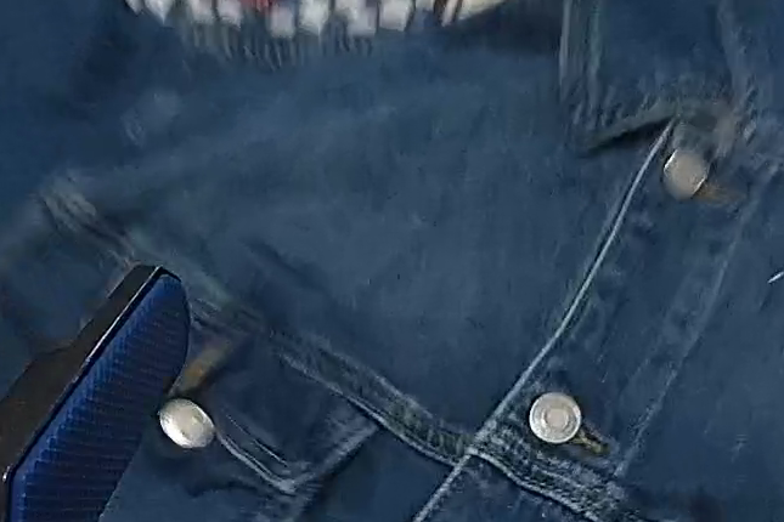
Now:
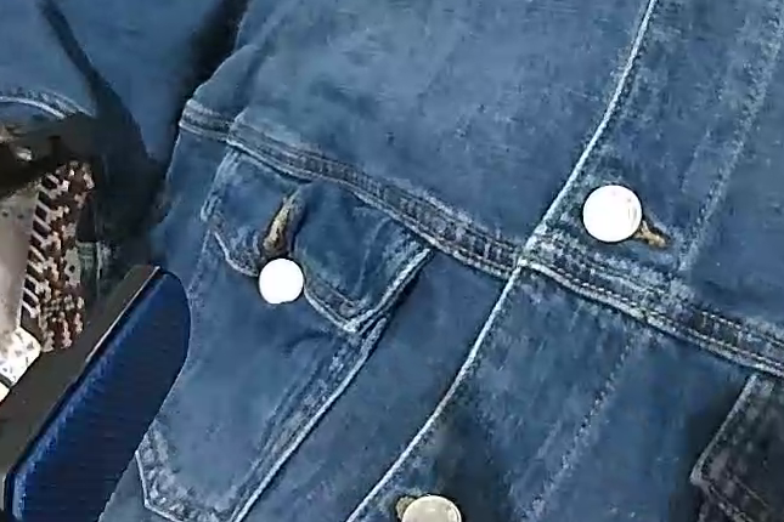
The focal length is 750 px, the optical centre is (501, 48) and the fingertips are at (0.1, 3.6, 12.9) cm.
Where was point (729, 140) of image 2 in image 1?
[664, 370]
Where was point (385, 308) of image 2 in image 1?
[324, 474]
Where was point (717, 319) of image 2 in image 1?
[636, 520]
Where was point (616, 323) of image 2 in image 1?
[556, 514]
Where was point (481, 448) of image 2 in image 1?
out of view
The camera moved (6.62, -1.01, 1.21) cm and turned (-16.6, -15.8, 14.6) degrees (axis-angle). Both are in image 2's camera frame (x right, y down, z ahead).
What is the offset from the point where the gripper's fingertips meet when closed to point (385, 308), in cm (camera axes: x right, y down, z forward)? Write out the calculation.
In image 1: (324, 474)
Lens distortion: significant, but it mostly cancels in the depth
Without the rotation = (324, 474) rotated by (16.6, 15.8, -14.6) degrees = (615, 221)
Disparity in x = 615 - 385 = 230 px
Pixels from centre = 615 - 501 = 114 px
Depth = (focal length · move right - pixels from centre · move ahead) / disparity = (750 · 6.62 - 114 · 1.21) / 230 = (4965 - 137.94) / 230 = 4827.06 / 230 = 21.0 cm
Right of the camera ≈ -3.4 cm
Down from the camera ≈ 7.7 cm
From the fingertips = (right, down, depth) - fingertips = (-3.4, 7.7, 21.0) - (0.1, 3.6, 12.9) = (-3.5, 4.1, 8.1) cm
Between the fingers? no
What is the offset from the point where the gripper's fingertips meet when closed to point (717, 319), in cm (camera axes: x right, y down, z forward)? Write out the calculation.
In image 1: (636, 520)
Lens distortion: too large to triangulate
Estimated depth ≈ 18.6 cm
Right of the camera ≈ 5.8 cm
Down from the camera ≈ 7.3 cm
From the fingertips = (right, down, depth) - fingertips = (5.8, 7.3, 18.6) - (0.1, 3.6, 12.9) = (5.7, 3.7, 5.7) cm
Between the fingers? no
